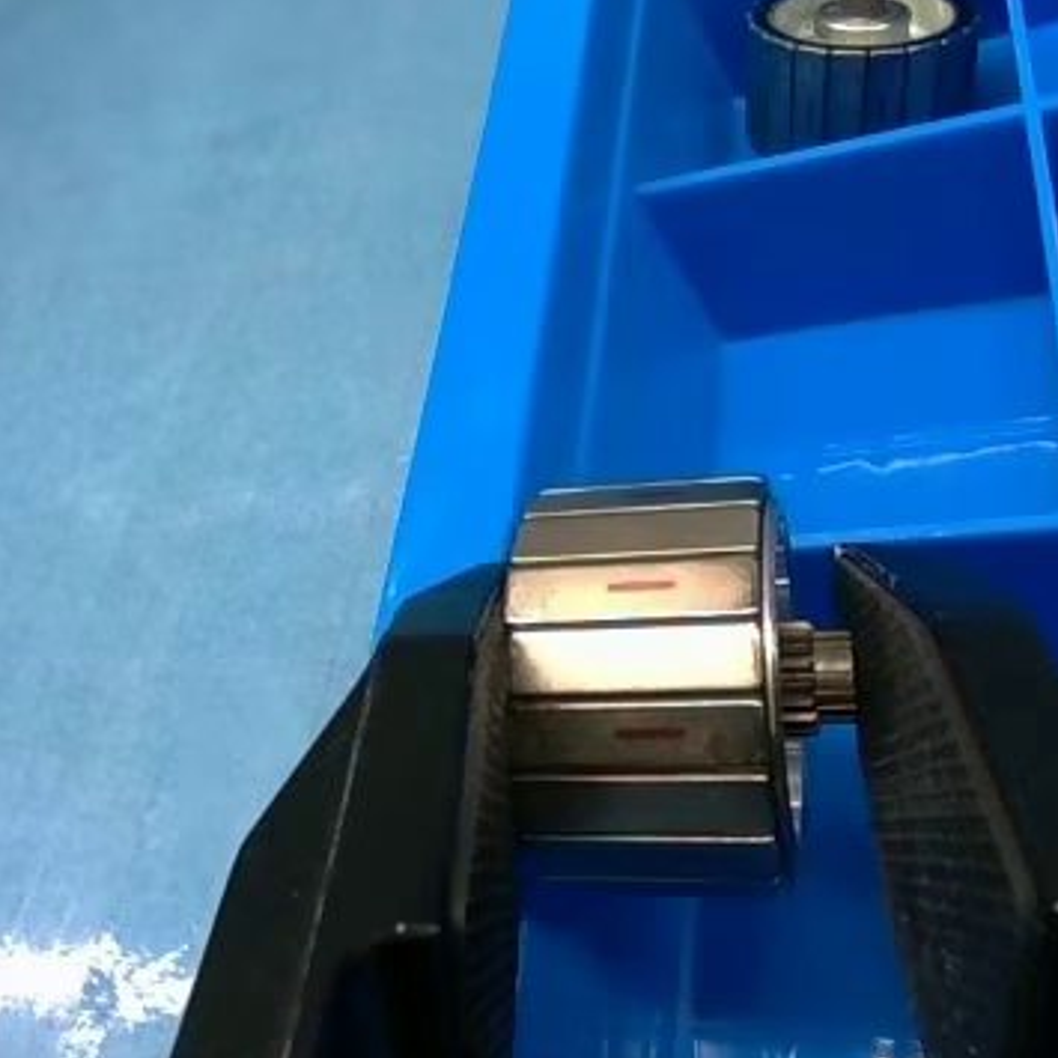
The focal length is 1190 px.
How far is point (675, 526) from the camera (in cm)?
9.9
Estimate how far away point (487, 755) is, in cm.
7.7
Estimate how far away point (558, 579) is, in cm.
9.7
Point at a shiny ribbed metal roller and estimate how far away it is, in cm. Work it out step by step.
Position in the image: (862, 55)
Edges: (752, 76), (977, 29)
Apparent size = √((977 − 752)² + (76 − 29)²) = 230 px
Actual size ≈ 3.3 cm
Distance = focal length × actual size / apparent size = 1190 × 3.3 / 230 = 17.1 cm
